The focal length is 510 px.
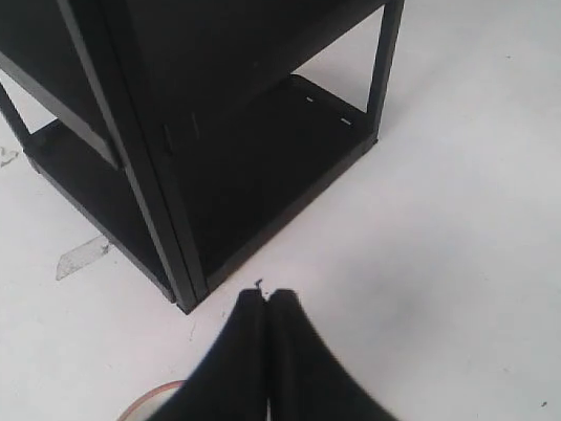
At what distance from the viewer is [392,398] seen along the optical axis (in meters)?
0.337

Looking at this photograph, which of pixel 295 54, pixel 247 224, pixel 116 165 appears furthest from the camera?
pixel 247 224

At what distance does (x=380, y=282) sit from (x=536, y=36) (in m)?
0.364

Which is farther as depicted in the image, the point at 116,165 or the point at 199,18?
the point at 199,18

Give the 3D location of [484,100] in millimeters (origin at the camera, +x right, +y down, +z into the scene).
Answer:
(197, -107, 507)

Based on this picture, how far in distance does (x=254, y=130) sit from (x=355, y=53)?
0.563ft

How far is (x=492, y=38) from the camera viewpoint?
1.869 ft

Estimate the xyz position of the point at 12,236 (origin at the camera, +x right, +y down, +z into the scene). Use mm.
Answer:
(-222, 21, 423)

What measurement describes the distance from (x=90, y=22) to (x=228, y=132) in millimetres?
284

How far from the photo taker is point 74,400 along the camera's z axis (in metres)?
0.341

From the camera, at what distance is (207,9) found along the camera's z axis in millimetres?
296

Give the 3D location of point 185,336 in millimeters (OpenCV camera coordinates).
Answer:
(-67, 89, 365)

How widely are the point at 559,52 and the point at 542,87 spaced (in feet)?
0.215

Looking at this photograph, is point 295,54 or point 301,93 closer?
point 295,54

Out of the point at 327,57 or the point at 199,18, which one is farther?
the point at 327,57

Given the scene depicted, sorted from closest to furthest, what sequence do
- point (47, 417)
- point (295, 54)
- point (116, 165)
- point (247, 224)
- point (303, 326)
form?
point (303, 326) → point (116, 165) → point (295, 54) → point (47, 417) → point (247, 224)

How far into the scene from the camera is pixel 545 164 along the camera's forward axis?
0.454 m

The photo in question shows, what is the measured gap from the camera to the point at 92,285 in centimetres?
39.2

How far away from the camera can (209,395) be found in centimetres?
7.5

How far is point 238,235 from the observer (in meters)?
0.392

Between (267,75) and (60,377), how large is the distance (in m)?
0.244

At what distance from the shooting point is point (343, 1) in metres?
0.303

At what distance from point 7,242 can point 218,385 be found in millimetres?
402
